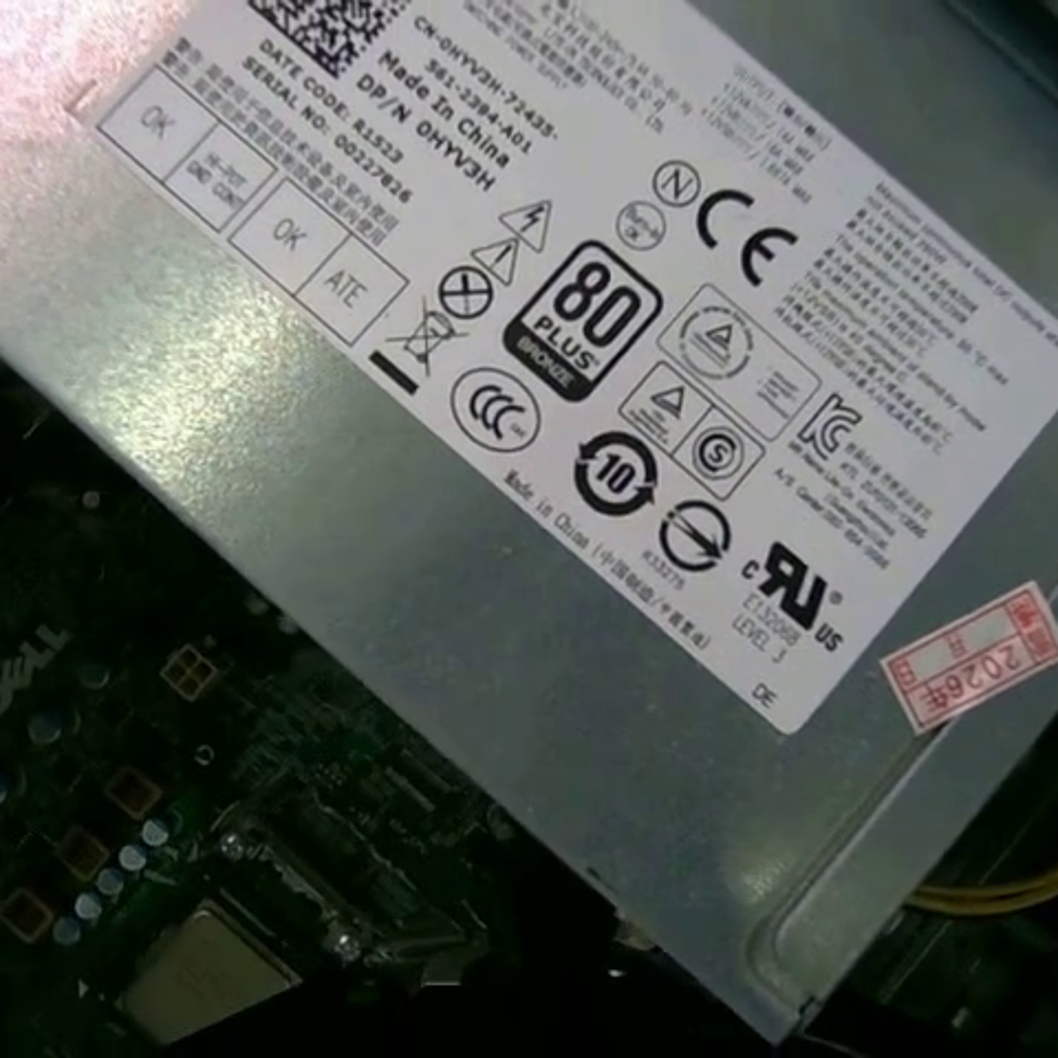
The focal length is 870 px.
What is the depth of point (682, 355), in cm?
7.3
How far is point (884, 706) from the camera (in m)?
0.072
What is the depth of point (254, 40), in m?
0.073
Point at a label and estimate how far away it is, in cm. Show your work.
Pixel: (607, 254)
Edge pixels: (437, 433), (758, 64)
Span in the image = sqrt((758 - 437)^2 + (433 - 64)^2) = 489 px
True span: about 4.2 cm
Depth = focal length * true span / span in the image = 870 * 4.2 / 489 = 7.5 cm
